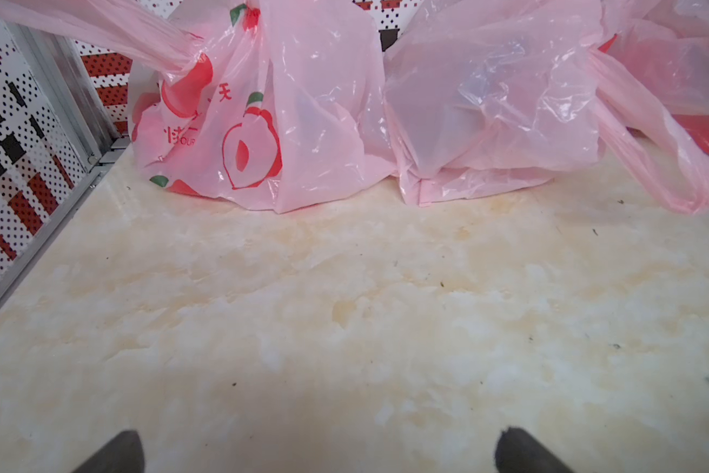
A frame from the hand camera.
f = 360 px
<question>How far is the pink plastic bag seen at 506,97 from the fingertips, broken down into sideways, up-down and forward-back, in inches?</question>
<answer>right by 4.7 inches, then up by 2.4 inches, then forward by 7.2 inches</answer>
